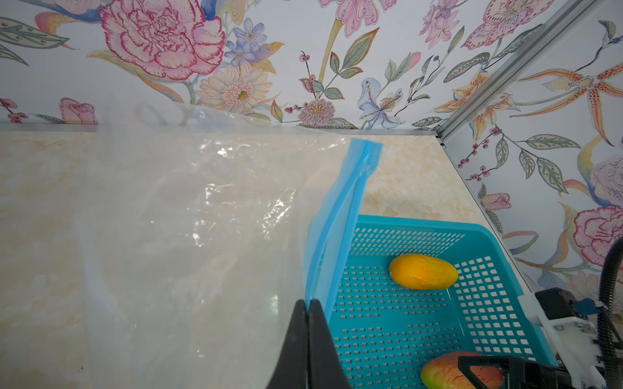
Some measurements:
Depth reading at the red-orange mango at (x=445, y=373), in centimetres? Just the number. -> 30.8
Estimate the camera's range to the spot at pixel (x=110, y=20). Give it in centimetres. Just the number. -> 28.5
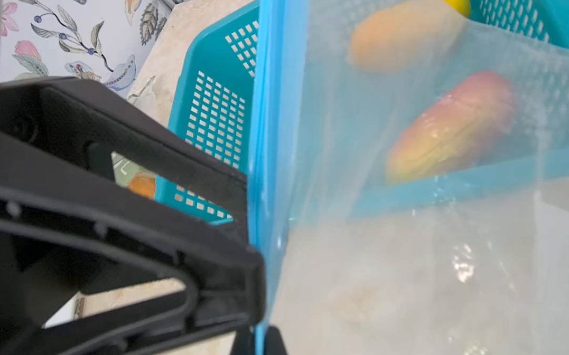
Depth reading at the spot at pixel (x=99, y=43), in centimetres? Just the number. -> 69.4
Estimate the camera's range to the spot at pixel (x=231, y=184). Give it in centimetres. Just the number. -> 9.8
